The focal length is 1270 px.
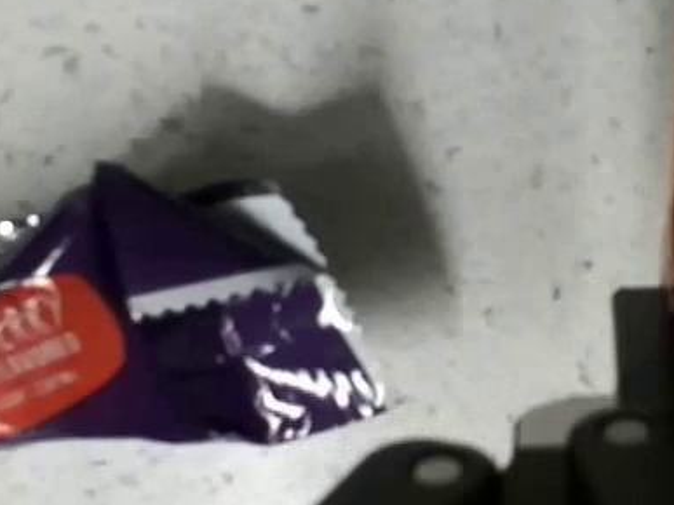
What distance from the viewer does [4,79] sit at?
0.205 meters

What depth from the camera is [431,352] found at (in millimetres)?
206

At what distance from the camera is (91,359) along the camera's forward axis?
0.599ft

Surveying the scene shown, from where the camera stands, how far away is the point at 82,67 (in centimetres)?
20.2

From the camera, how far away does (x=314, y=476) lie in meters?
0.219

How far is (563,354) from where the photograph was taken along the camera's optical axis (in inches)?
7.91

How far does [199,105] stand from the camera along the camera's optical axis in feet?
0.655

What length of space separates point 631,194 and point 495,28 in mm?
32

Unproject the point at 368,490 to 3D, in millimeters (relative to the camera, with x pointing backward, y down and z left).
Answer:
(-118, 22, -3)

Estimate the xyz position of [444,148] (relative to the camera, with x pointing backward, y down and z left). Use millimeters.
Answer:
(-193, -16, -17)

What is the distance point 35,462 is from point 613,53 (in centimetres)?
12.0

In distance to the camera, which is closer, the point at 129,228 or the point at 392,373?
the point at 129,228

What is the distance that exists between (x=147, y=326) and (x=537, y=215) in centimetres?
5.9

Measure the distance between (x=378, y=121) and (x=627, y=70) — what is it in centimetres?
3.8

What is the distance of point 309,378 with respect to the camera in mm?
185

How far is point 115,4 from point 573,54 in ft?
0.223

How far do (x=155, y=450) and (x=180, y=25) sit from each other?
7.2cm

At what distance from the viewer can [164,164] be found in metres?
0.204

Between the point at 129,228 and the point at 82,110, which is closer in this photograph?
the point at 129,228

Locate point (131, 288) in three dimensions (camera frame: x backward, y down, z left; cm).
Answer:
(-17.8, 0.5, 2.6)
